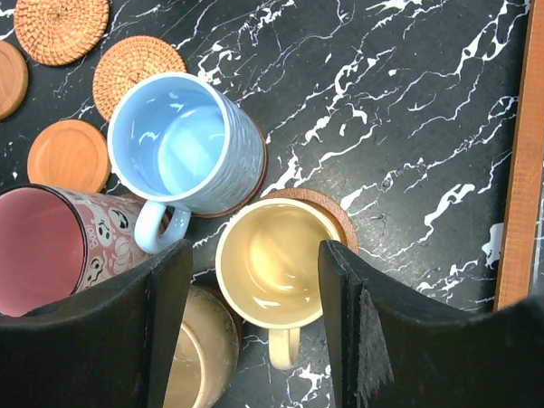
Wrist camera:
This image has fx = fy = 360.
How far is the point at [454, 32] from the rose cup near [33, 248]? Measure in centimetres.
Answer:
39 cm
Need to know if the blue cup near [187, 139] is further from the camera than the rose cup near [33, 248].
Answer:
yes
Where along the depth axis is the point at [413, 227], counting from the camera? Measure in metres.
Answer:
0.31 m
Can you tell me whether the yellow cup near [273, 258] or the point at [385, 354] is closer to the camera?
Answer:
the point at [385, 354]
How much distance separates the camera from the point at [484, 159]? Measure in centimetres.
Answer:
30 cm
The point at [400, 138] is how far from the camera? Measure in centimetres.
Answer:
31 cm
